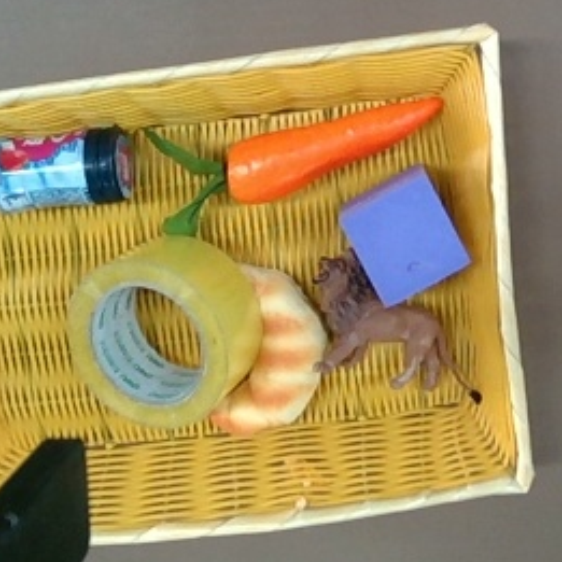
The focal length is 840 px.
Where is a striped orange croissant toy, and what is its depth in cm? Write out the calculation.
Pixel: (276, 354)
Opposite edges: (260, 428), (292, 281)
Apparent size = √((292 − 260)² + (428 − 281)²) = 150 px
Actual size ≈ 10.0 cm
Distance = focal length × actual size ÷ apparent size = 840 × 10.0 ÷ 150 = 56.0 cm
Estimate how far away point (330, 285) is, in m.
0.54
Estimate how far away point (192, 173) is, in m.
0.55
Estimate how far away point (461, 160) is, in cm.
53.7
